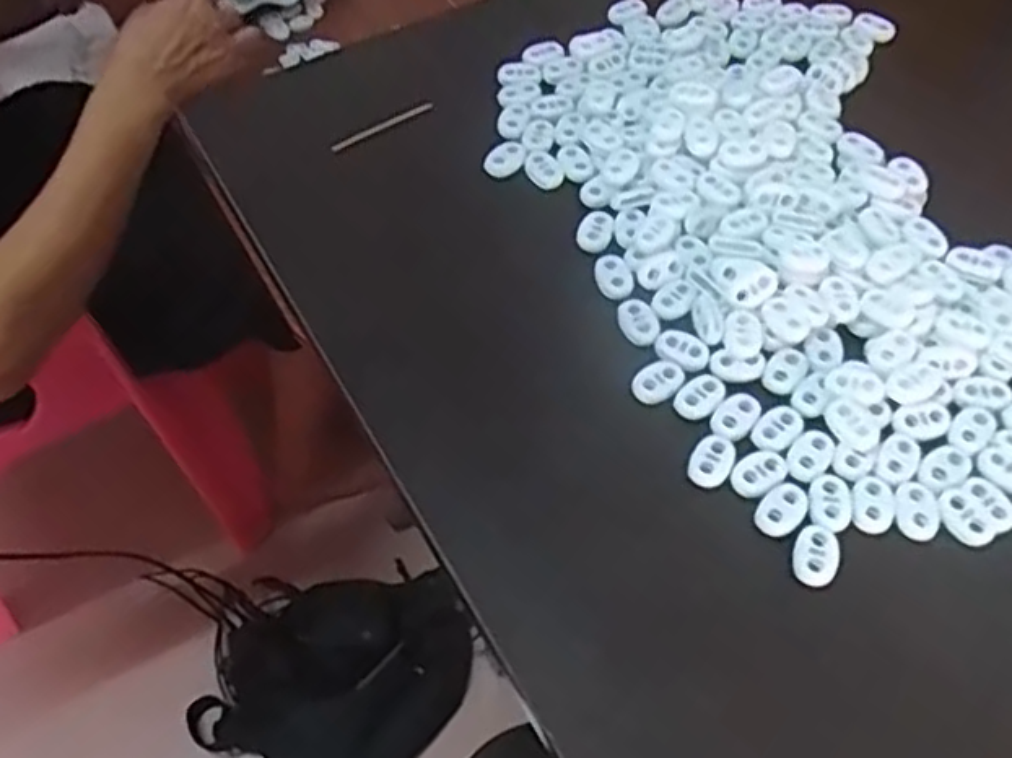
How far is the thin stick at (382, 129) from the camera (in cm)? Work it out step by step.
Endpoints: (331, 150), (433, 104)
Physical span ~ 5.6 cm
Apparent span = sqrt((433 - 331)**2 + (150 - 104)**2) = 112 px
Focal length ~ 930 px
Distance from the camera = focal length * physical span / apparent span = 930 * 5.6 / 112 = 46.5 cm
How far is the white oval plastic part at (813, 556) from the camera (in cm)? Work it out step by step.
Endpoints: (816, 524), (816, 588)
Physical span ~ 2.3 cm
Apparent span = 588 - 524 = 64 px
Distance from the camera = focal length * physical span / apparent span = 930 * 2.3 / 64 = 33.4 cm
